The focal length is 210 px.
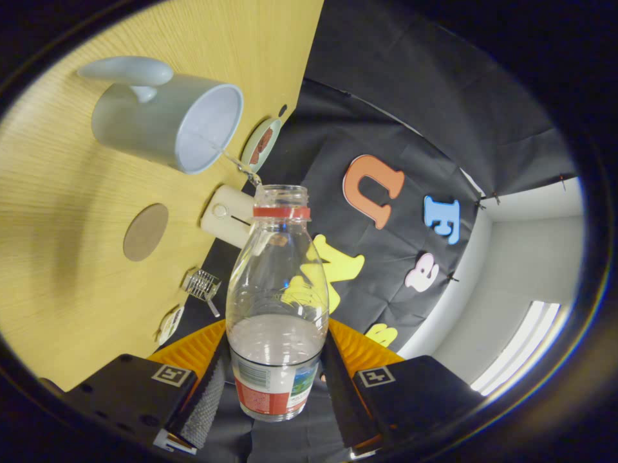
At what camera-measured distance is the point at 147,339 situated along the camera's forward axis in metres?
0.379

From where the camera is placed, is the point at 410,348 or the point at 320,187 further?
the point at 410,348

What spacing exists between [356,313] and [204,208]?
3.068 feet

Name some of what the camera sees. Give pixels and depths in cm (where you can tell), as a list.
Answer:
- clear plastic bottle (277,303)
- round dish (260,145): 55.0 cm
- pale grey cup (160,118)
- thin stream (235,161)
- round brown coaster (145,233): 26.0 cm
- small wire rack (201,284)

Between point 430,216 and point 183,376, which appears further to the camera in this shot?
point 430,216

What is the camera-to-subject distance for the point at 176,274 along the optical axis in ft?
1.455

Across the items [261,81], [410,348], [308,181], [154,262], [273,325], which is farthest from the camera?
[410,348]

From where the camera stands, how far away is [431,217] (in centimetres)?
105.1

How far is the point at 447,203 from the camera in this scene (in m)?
1.077

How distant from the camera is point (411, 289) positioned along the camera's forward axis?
42.67 inches

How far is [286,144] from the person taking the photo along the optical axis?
812mm

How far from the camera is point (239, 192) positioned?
1.616 feet

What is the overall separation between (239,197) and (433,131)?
1.021 metres

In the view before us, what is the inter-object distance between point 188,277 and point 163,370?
0.569m

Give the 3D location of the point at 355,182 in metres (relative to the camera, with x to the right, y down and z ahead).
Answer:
(0.209, -0.246, 0.904)

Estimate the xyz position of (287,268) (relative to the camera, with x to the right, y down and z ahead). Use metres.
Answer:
(-0.010, 0.020, 0.099)

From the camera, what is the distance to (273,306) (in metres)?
0.094

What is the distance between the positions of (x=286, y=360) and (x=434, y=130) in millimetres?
1191
